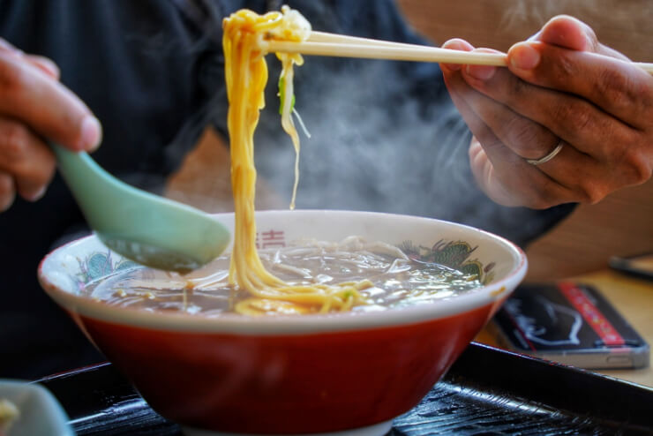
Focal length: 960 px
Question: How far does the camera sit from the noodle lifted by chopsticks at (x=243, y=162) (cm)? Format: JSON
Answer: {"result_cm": 44.8}

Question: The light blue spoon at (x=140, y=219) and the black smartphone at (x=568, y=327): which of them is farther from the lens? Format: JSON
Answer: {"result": "black smartphone"}

